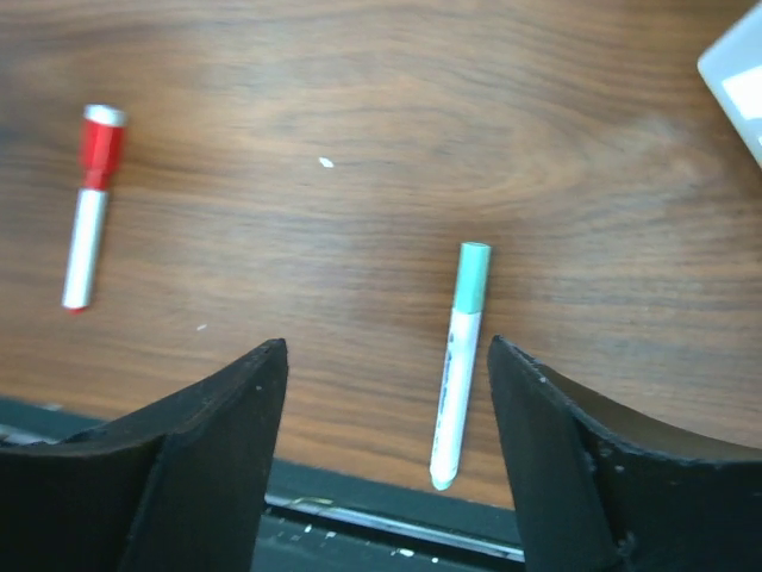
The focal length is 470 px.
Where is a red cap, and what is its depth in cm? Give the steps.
Position in the image: (104, 122)
Opposite edges: (99, 188), (106, 106)
Span in pixels = sqrt((106 - 99)**2 + (188 - 106)**2) = 82 px
Real span ~ 4.0 cm
Depth = focal length * real span / span in pixels = 470 * 4.0 / 82 = 22.9 cm
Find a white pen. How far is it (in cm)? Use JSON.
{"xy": [474, 255], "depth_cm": 20.4}
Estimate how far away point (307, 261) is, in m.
0.229
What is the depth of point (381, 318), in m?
0.228
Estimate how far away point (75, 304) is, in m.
0.254
